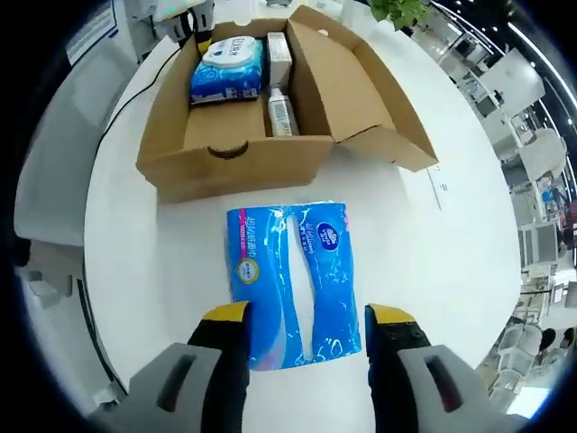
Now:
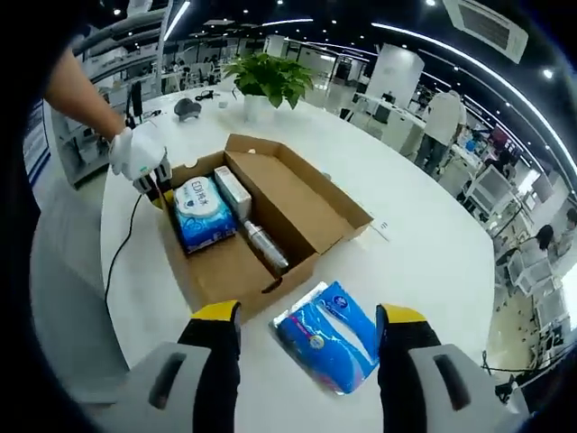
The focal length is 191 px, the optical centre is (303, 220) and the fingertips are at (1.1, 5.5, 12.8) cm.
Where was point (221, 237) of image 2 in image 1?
[236, 96]
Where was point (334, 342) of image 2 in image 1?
[272, 286]
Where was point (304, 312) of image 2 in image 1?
[259, 215]
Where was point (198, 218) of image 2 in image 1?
[217, 67]
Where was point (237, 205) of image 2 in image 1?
[271, 65]
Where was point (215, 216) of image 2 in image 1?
[237, 69]
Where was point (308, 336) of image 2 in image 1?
[244, 253]
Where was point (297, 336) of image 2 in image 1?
[233, 242]
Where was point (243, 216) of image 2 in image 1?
[274, 82]
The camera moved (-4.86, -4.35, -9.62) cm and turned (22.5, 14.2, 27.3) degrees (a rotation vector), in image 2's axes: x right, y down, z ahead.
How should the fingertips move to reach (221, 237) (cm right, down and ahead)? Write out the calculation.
In image 1: (236, 96)
Lens distortion: too large to triangulate
Depth ≈ 30.1 cm
Right of the camera ≈ -13.9 cm
Down from the camera ≈ 2.9 cm
From the fingertips = (right, down, depth) - fingertips = (-13.9, 2.9, 30.1) - (1.1, 5.5, 12.8) = (-15.0, -2.6, 17.3) cm
Between the fingers? no
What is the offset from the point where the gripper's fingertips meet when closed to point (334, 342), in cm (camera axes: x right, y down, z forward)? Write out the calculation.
In image 1: (272, 286)
Lens distortion: too large to triangulate
Depth ≈ 18.9 cm
Right of the camera ≈ 3.7 cm
Down from the camera ≈ 14.3 cm
From the fingertips = (right, down, depth) - fingertips = (3.7, 14.3, 18.9) - (1.1, 5.5, 12.8) = (2.6, 8.8, 6.1) cm
Between the fingers? no
